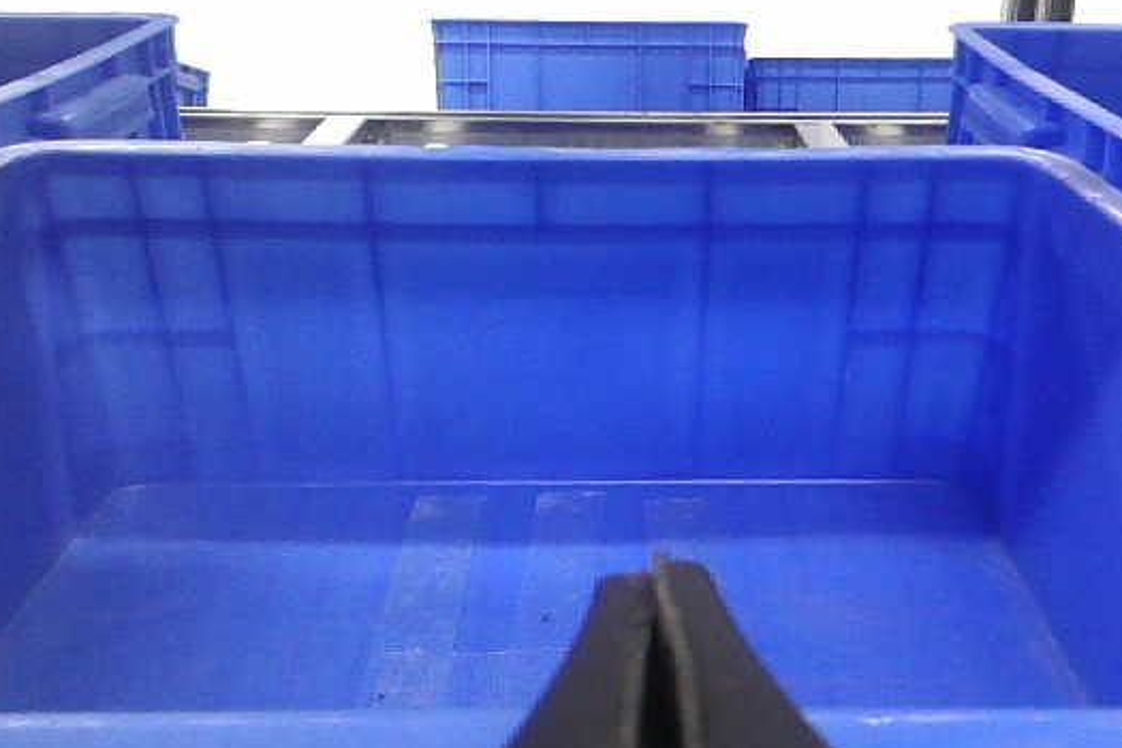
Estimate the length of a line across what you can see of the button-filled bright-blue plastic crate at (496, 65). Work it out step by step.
Actual size ~ 41.1 cm
Edge pixels: (436, 64), (742, 68)
Apparent size = sqrt((742 - 436)**2 + (68 - 64)**2) = 306 px
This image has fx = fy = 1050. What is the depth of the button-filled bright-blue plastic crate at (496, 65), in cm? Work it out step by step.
Depth = focal length * actual size / apparent size = 1050 * 41.1 / 306 = 141.0 cm
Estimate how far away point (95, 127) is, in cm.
58.0
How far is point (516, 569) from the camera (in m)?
0.44
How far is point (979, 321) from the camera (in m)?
0.46
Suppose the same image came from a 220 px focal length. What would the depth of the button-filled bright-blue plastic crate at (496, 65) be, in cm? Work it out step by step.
Depth = focal length * actual size / apparent size = 220 * 41.1 / 306 = 29.5 cm
